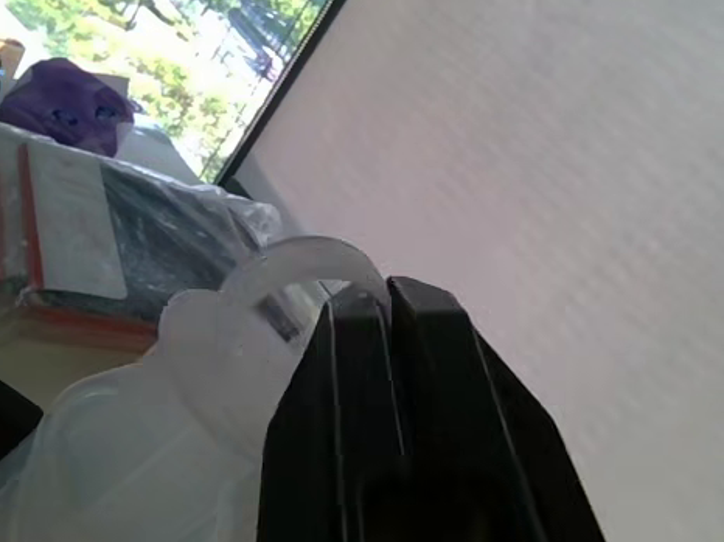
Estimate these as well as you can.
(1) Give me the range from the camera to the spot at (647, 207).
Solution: 68.8 centimeters
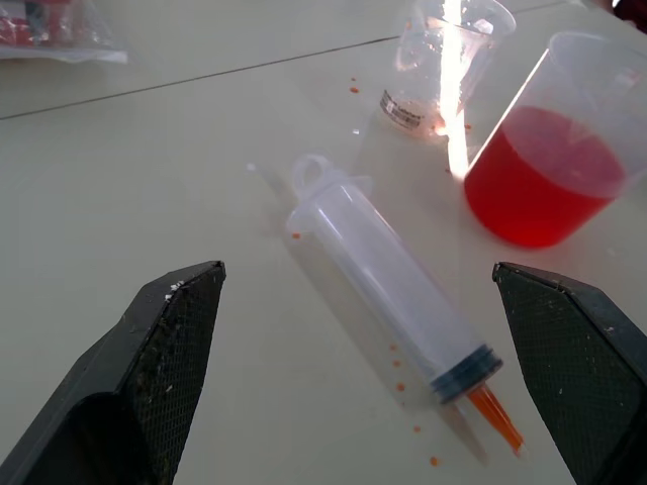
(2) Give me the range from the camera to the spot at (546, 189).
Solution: 23.7 centimeters
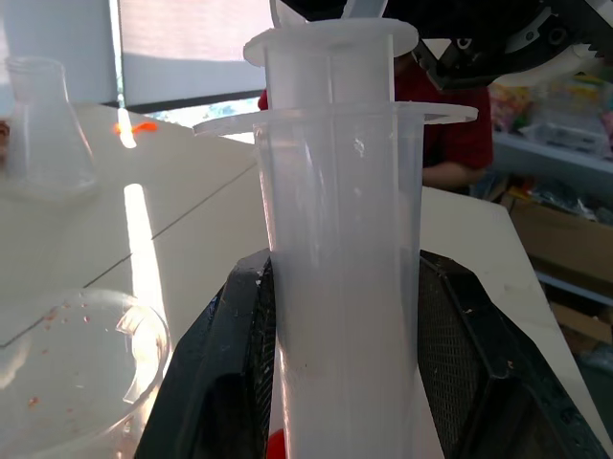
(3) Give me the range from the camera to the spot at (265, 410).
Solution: 7.5 centimeters
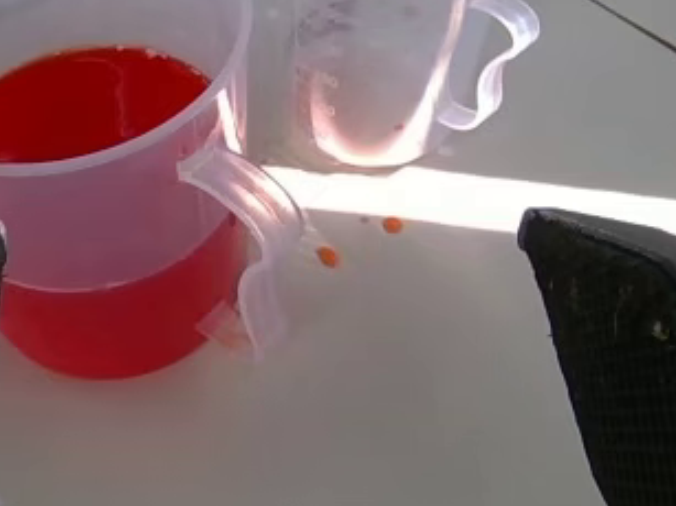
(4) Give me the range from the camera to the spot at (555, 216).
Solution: 10.4 centimeters
